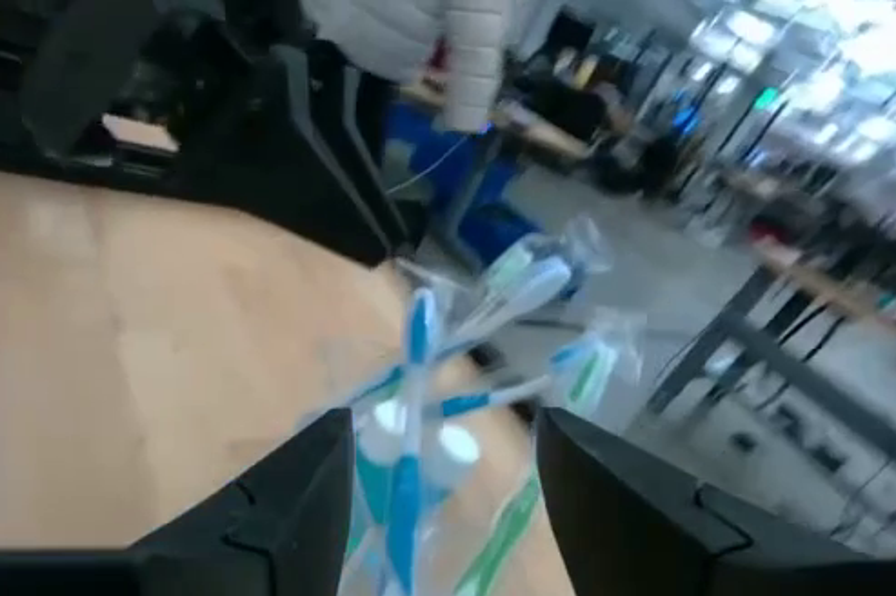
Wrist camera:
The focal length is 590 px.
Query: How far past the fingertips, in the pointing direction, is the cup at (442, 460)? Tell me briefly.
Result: Approx. 13.0cm.
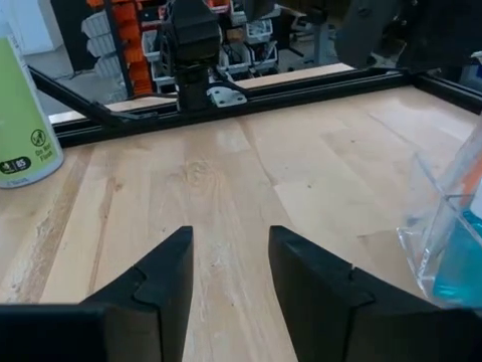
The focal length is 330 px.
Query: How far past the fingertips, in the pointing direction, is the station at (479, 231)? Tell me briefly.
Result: Approx. 5.9cm.
